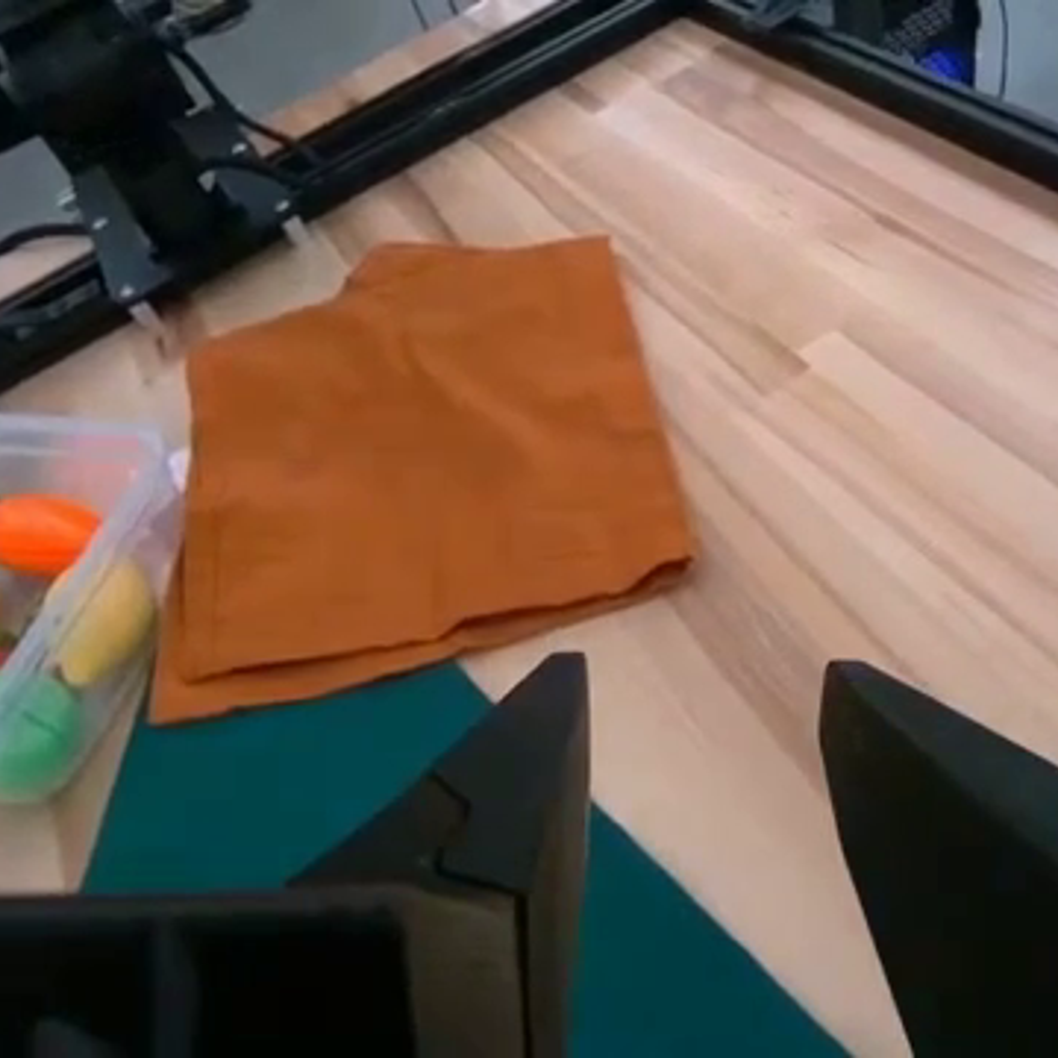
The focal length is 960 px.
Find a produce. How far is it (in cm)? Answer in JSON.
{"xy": [116, 615], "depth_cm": 39.6}
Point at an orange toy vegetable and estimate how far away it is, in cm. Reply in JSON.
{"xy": [24, 530], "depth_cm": 44.4}
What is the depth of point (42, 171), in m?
0.82
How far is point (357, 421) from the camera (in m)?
0.46
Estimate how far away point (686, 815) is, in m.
0.32
